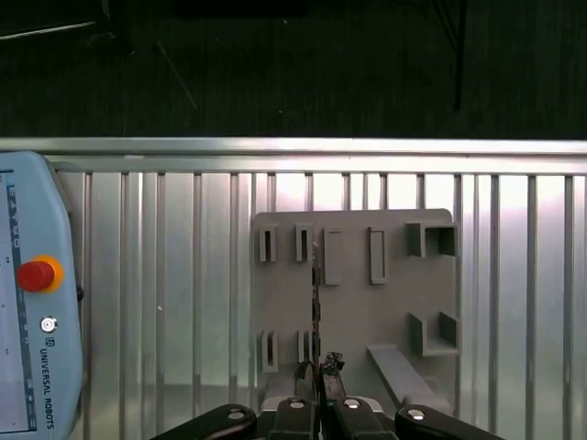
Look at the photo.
ok so the slats at 322,188 and the dark floor at 294,73, which one is further away from the camera in this shot -> The dark floor is further away.
Along the viewing direction, how far away is the point at 132,128? -> About 1.196 metres from the camera.
Could you check which is nearer to the camera, the point at 393,68 or the point at 539,328? -> The point at 539,328 is nearer the lens.
What distance is there between the dark floor at 294,73 and the slats at 322,188? -> They're about 0.932 metres apart.
Quick one: depth of the point at 404,104? -> It's about 1.196 metres away.
Work out which of the point at 335,152 and the point at 175,64 is closer to the camera. -> The nearer one is the point at 335,152.
What's the depth to the point at 322,254? -> It's roughly 0.378 metres from the lens.
Straight-line distance, the point at 175,64 to the point at 322,254? -> Best guess: 1.079 metres.
